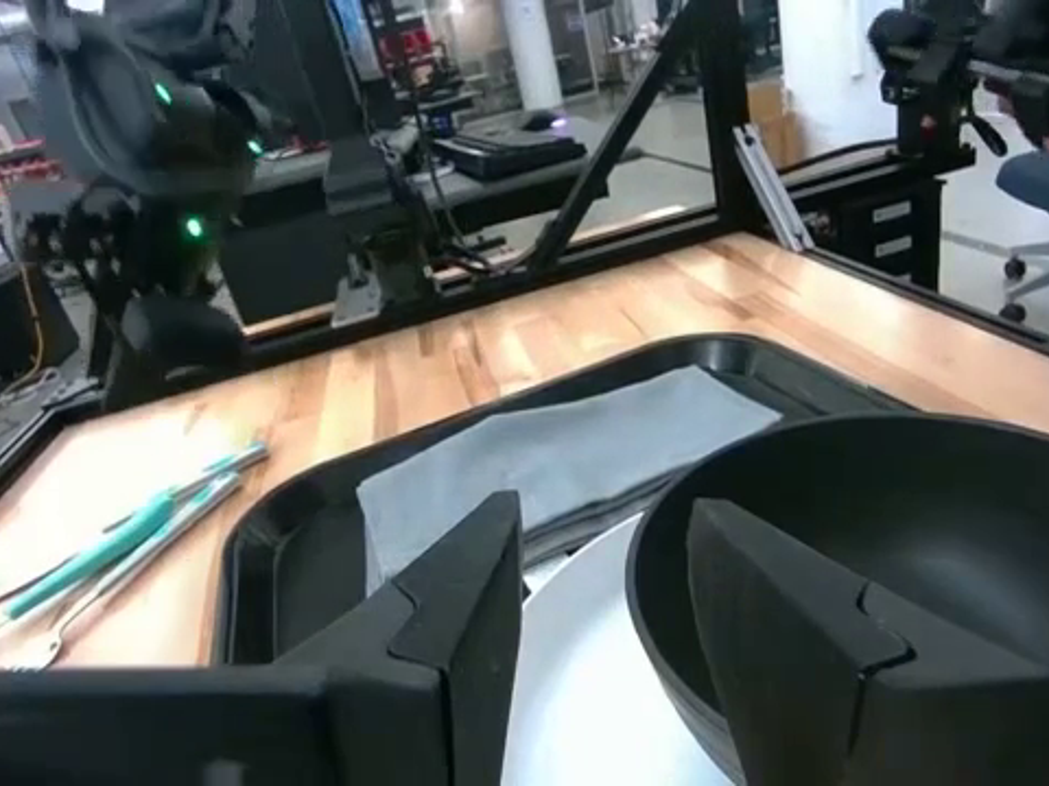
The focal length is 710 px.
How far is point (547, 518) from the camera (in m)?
0.36
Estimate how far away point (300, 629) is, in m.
0.34
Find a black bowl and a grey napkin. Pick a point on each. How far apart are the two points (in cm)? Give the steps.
Black bowl: pixel (980, 514), depth ≈ 23.8 cm
Grey napkin: pixel (582, 450), depth ≈ 40.5 cm
Gap across the image ≈ 12.6 cm
Depth gap = 40.5 − 23.8 = 16.7 cm
Distance = √(gap across the image² + depth gap²) = √(12.6² + 16.7²) = 20.9 cm
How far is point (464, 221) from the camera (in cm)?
97.1
